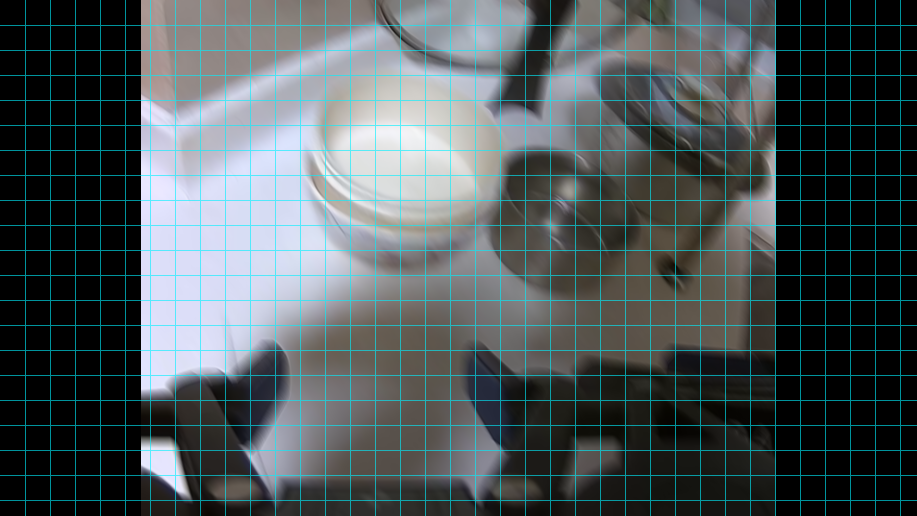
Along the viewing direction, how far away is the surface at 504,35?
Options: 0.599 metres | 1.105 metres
0.599 metres
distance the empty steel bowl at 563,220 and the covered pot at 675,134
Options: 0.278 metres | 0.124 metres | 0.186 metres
0.124 metres
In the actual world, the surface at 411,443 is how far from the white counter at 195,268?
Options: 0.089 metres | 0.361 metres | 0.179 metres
0.179 metres
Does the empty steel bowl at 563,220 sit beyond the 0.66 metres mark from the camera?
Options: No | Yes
No
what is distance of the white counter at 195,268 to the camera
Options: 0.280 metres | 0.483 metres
0.280 metres
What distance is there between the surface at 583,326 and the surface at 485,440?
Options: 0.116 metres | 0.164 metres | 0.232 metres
0.116 metres
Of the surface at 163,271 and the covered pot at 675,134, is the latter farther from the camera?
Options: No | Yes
Yes
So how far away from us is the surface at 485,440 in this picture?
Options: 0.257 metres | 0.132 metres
0.257 metres
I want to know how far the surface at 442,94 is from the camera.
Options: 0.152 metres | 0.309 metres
0.309 metres
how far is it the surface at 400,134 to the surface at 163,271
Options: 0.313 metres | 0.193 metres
0.193 metres
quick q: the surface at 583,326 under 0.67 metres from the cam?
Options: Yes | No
Yes
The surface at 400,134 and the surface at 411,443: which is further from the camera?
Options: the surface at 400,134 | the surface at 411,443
the surface at 400,134
